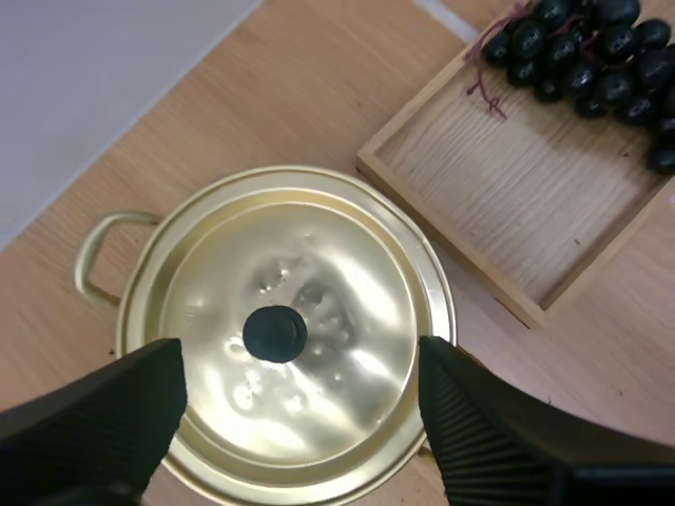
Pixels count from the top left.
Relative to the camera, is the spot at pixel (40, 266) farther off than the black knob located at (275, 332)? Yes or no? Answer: yes
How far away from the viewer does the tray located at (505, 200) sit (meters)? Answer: Estimated at 0.271 m.
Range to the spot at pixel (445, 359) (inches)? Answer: Around 3.8 in.
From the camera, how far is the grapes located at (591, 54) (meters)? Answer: It's roughly 0.245 m from the lens.
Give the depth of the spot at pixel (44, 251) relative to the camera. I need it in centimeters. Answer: 29.6 cm.
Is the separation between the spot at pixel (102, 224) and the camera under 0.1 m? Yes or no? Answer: no
